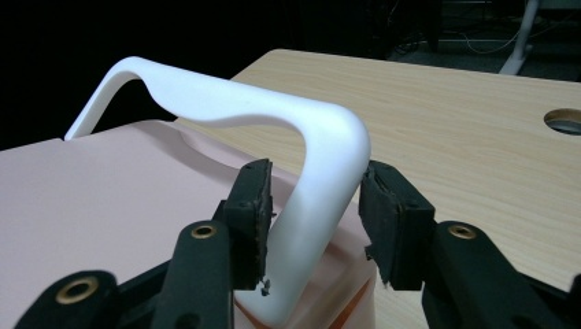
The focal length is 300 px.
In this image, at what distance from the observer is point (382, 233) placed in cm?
8.1

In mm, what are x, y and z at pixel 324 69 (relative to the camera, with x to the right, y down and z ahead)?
(65, -179, 564)

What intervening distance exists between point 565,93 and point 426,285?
1.479 ft

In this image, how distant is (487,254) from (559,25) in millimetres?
2093

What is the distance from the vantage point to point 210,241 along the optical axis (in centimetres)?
6.6

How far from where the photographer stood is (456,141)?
14.18 inches

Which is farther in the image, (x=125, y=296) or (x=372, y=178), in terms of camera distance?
(x=372, y=178)

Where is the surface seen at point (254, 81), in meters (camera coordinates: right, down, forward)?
(-0.072, -0.165, 0.598)

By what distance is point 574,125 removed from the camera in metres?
0.351

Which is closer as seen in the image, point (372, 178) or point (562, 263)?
point (372, 178)

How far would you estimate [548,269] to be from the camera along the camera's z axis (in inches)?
9.50

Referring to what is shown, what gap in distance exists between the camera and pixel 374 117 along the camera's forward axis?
1.405 ft

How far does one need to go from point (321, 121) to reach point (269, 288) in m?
0.053

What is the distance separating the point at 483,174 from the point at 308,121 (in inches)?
11.97

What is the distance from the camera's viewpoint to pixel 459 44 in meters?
1.677

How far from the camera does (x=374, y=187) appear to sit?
8.6 cm

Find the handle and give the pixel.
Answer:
(226, 96)

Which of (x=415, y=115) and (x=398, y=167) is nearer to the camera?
(x=398, y=167)
